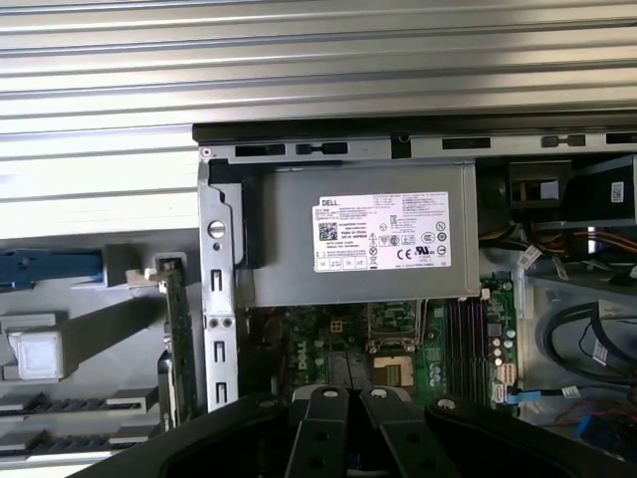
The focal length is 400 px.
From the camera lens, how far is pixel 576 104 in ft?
1.222

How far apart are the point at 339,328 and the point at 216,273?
0.175 m

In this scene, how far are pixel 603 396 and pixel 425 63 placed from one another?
364mm

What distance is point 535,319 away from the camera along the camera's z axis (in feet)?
1.239

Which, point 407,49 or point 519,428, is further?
point 407,49

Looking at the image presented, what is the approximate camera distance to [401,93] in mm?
375

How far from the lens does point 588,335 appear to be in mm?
375

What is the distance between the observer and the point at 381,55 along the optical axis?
1.228ft

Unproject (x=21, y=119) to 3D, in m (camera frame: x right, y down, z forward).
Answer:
(-0.288, -0.120, 0.376)

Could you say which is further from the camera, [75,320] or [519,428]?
[75,320]

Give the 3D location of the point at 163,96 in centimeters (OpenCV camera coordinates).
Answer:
(-14.9, -14.1, 37.6)

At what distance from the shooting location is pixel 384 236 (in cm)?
22.3

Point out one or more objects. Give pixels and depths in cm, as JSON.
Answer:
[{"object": "power supply", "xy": [362, 234], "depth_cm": 22.3}, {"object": "green motherboard", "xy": [338, 350], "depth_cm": 36.3}]

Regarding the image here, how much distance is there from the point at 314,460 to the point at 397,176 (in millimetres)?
171

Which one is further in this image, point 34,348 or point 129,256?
point 129,256

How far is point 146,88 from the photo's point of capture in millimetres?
376

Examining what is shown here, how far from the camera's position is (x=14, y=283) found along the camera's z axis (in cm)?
24.1

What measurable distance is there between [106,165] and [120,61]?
0.102 meters
